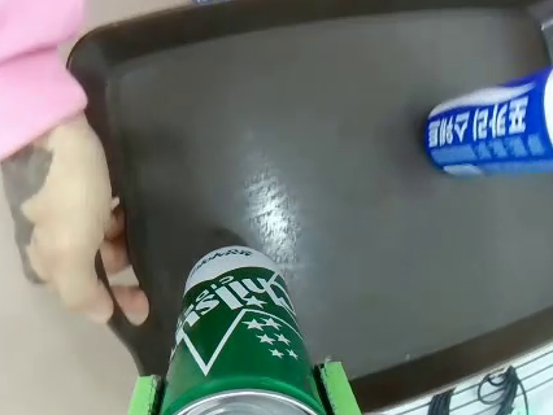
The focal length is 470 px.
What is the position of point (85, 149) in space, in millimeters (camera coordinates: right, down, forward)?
(-93, -30, 218)

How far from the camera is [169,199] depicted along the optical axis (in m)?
0.303

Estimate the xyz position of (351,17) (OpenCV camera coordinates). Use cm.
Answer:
(5.4, -13.6, 31.5)

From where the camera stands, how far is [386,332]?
0.334 m

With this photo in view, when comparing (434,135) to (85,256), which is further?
(434,135)

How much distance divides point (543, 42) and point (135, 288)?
37.6 cm

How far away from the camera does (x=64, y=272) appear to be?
224 millimetres

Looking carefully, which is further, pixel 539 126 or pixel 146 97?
pixel 146 97

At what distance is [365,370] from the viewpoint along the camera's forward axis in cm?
33.4

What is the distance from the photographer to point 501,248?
13.51 inches

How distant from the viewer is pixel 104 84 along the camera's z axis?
29.4cm

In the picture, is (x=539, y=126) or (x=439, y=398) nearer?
(x=539, y=126)

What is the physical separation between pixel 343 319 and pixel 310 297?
0.099 feet

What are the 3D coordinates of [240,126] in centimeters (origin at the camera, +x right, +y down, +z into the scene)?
(-2.3, -5.4, 30.9)

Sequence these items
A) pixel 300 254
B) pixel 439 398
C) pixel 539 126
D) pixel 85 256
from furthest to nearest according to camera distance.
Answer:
pixel 439 398, pixel 300 254, pixel 85 256, pixel 539 126

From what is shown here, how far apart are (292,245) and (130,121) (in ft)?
0.450

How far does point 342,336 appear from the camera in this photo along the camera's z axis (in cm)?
32.8

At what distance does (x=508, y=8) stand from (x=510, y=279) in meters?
0.222

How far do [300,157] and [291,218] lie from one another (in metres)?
0.041

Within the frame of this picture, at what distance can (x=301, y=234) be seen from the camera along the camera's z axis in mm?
319

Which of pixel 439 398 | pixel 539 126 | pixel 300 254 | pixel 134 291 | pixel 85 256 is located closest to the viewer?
pixel 539 126

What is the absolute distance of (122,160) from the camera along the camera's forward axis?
0.298 m

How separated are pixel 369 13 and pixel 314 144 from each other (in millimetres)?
105
